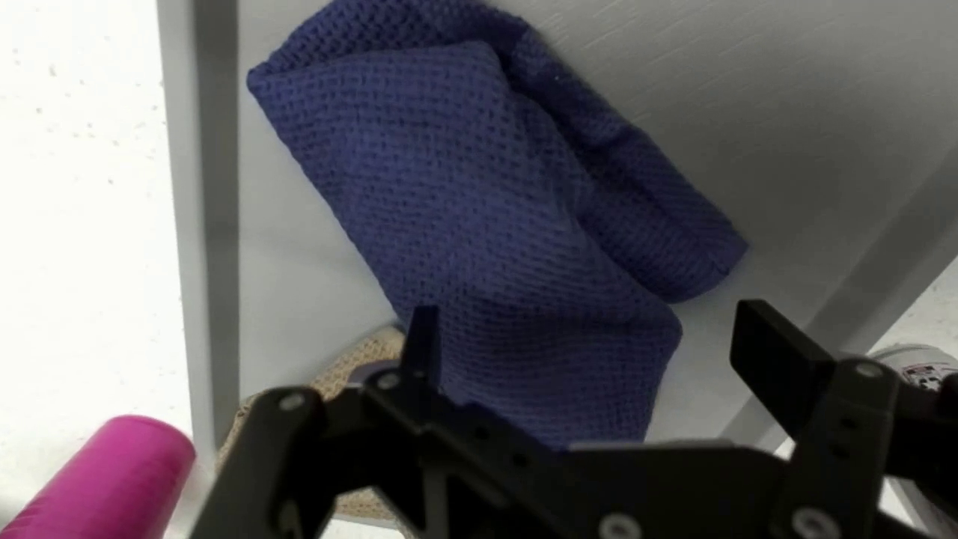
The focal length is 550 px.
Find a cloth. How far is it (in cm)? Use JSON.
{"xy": [527, 221], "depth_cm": 15.9}
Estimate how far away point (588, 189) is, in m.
0.166
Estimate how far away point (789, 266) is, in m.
0.239
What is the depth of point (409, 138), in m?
0.171
